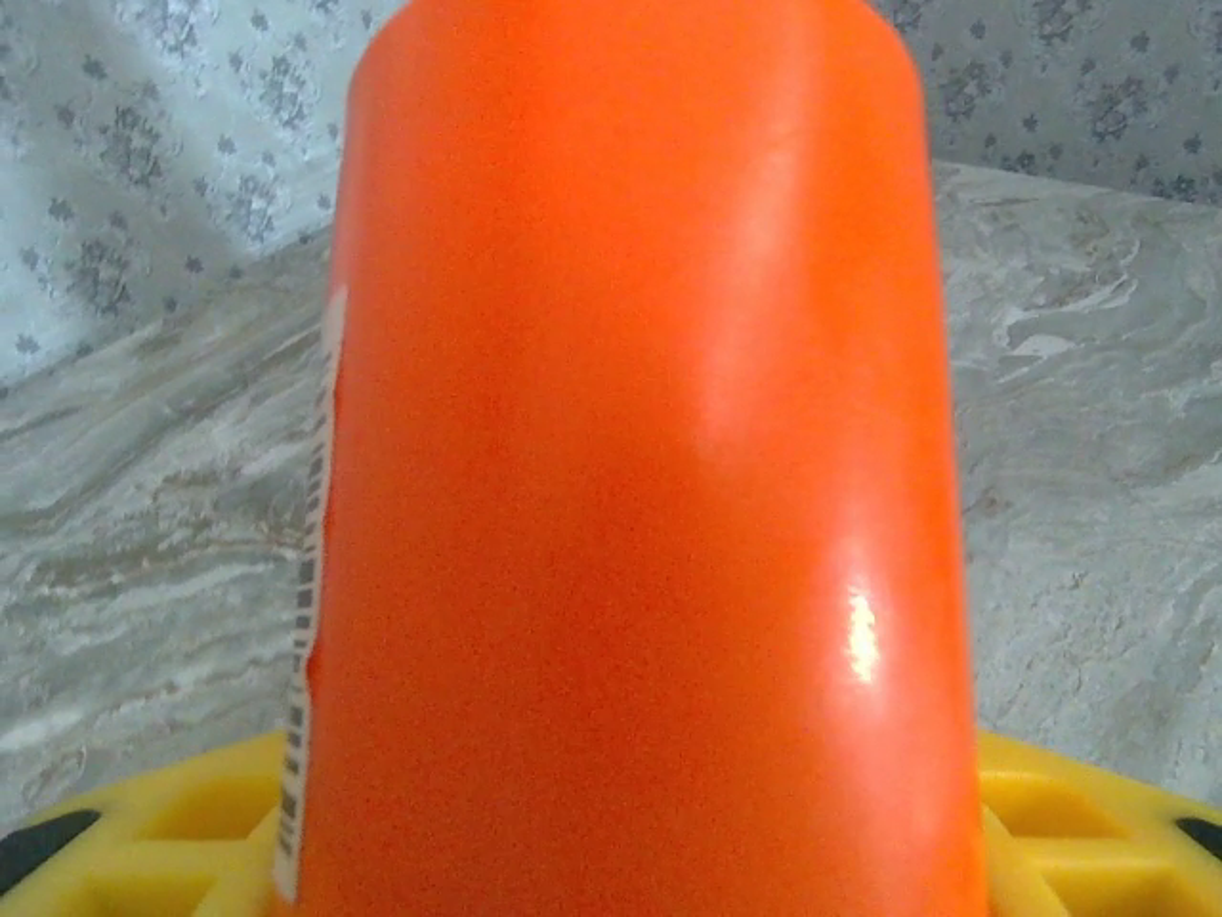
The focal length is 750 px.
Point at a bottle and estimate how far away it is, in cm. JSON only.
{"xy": [631, 459], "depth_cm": 4.8}
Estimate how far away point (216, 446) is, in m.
0.403
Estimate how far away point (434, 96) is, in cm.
5.4
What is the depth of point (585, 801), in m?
0.046
